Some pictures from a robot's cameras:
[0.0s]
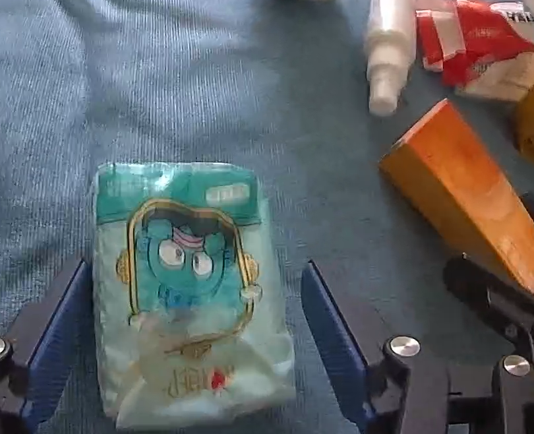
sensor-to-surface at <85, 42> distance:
15.2 cm
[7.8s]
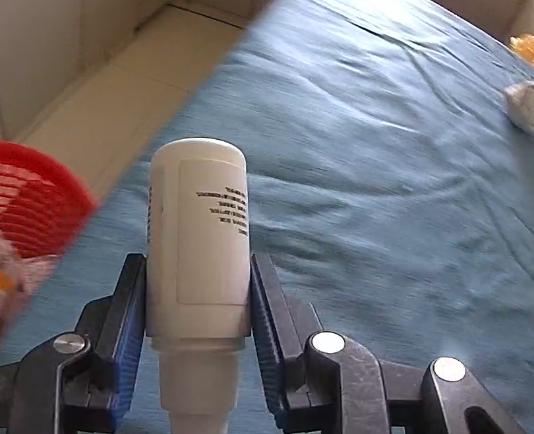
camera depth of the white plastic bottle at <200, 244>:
10.4 cm
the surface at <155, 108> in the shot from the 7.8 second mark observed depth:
124.7 cm
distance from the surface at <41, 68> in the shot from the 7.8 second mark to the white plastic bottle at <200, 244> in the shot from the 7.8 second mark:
108.3 cm
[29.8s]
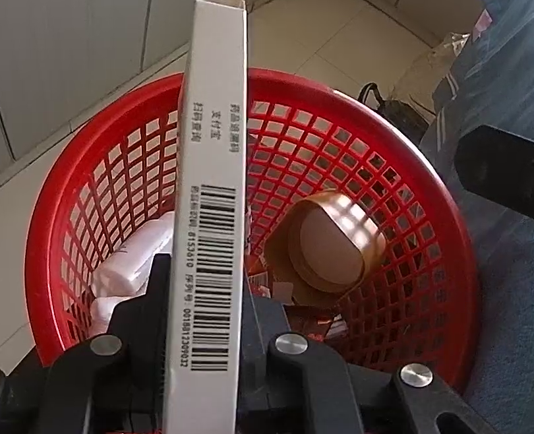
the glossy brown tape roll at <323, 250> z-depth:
23.6 cm
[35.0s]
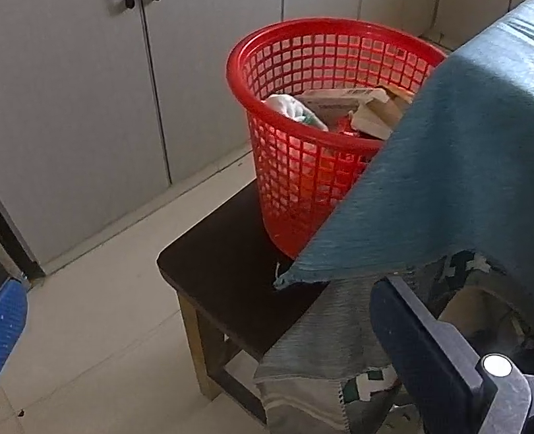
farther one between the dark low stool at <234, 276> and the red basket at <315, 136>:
the dark low stool
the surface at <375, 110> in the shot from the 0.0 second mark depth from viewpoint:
18.9 cm
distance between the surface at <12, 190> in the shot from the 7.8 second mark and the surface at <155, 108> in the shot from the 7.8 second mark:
103.4 cm
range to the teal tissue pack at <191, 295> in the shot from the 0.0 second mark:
10.9 cm
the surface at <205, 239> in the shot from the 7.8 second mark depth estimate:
10.4 cm
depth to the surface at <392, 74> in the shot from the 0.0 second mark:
18.7 cm
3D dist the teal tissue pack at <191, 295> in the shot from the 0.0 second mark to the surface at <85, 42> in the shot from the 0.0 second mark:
12.1 cm
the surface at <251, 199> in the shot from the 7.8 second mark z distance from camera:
21.4 cm
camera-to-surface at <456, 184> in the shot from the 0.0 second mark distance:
16.2 cm
